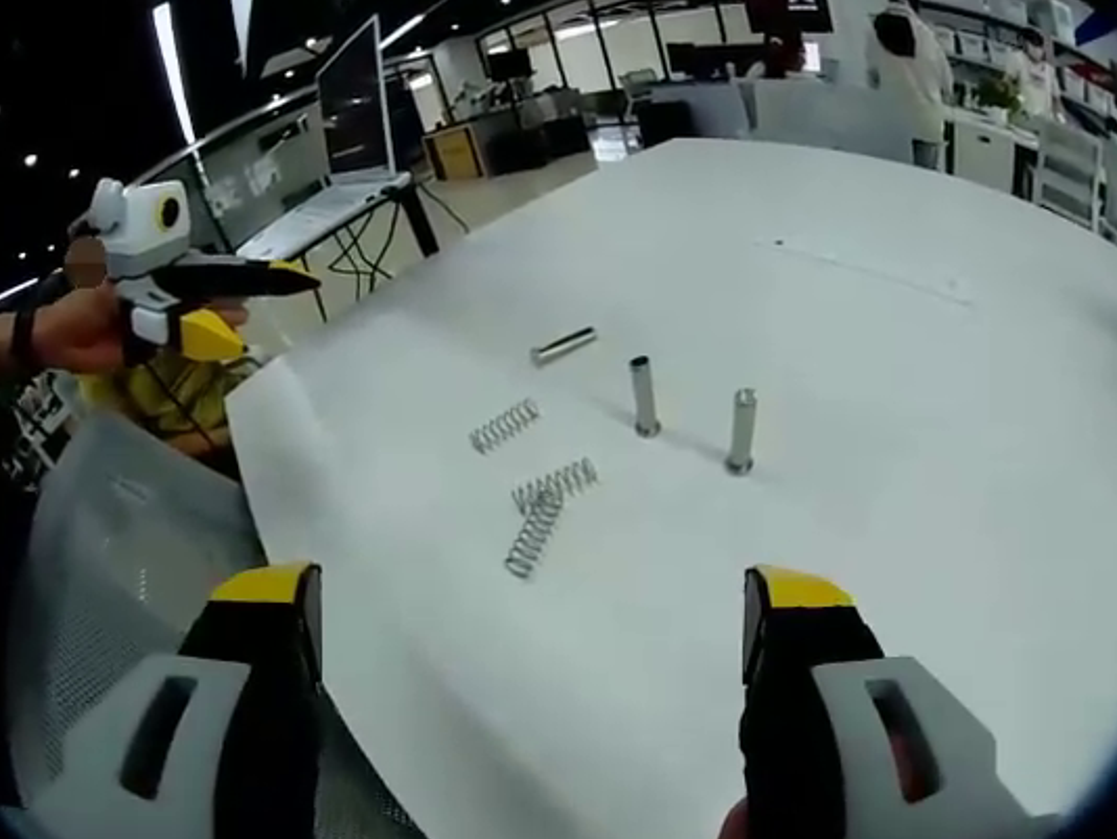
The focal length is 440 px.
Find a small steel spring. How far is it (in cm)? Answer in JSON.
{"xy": [517, 415], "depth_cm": 33.7}
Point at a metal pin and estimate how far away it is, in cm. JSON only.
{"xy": [647, 425], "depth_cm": 28.2}
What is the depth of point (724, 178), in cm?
67.1
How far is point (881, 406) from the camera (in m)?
0.236
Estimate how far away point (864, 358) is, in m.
0.274
